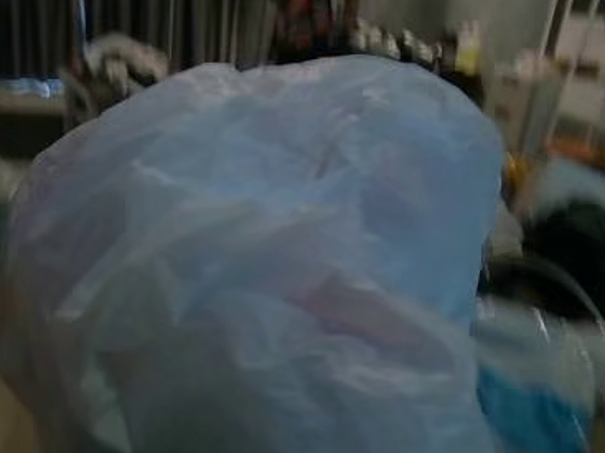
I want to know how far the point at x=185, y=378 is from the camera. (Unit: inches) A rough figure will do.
4in
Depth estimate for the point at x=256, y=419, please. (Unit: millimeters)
88mm
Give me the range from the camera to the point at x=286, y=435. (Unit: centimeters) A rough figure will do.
9cm
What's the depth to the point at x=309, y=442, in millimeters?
87mm
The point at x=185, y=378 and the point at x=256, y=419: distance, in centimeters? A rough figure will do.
1cm
